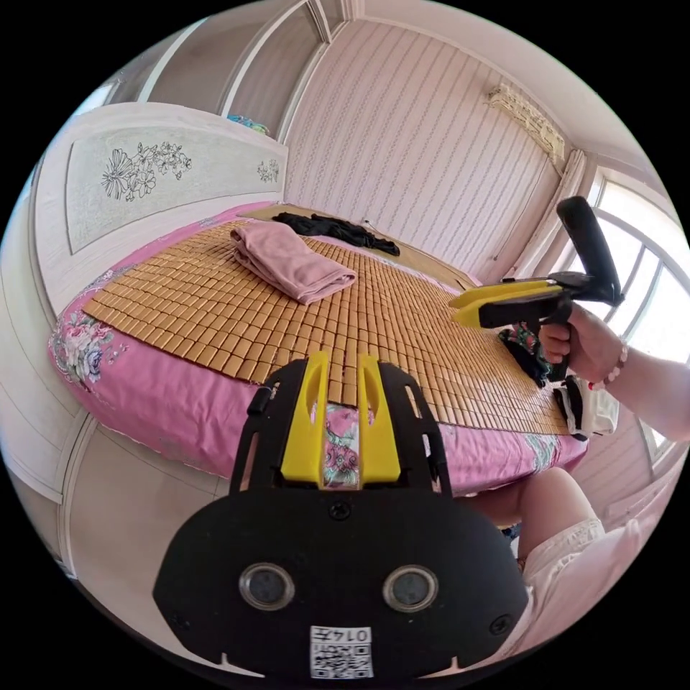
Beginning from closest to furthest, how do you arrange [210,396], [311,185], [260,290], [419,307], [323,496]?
[323,496] → [210,396] → [260,290] → [419,307] → [311,185]

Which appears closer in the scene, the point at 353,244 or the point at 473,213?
the point at 353,244

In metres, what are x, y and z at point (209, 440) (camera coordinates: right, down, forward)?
(-0.194, 0.124, 0.227)

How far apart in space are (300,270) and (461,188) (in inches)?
82.68

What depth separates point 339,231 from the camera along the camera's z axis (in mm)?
1042

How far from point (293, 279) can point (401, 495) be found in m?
0.506

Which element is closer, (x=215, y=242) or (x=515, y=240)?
(x=215, y=242)

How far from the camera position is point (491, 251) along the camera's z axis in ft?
6.033

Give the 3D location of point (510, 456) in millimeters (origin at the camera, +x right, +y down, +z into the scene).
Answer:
(387, 249, 350)

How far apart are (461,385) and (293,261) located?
0.555 metres

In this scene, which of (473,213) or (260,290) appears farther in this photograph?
(473,213)

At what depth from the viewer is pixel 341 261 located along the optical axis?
2.576 ft

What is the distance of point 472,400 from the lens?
0.435 meters

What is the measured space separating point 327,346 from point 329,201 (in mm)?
1940

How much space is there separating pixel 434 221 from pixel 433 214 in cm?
7.1

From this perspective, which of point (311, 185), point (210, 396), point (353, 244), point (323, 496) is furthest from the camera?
point (311, 185)

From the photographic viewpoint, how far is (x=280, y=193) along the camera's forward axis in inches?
59.79

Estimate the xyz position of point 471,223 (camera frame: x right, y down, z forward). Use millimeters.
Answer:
(1318, -1372, 1661)

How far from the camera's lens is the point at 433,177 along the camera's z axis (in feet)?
4.618

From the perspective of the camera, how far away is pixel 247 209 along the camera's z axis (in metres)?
1.044

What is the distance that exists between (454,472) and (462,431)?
8.8 cm

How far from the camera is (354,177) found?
1.488m

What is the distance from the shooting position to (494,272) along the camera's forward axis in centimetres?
199.8
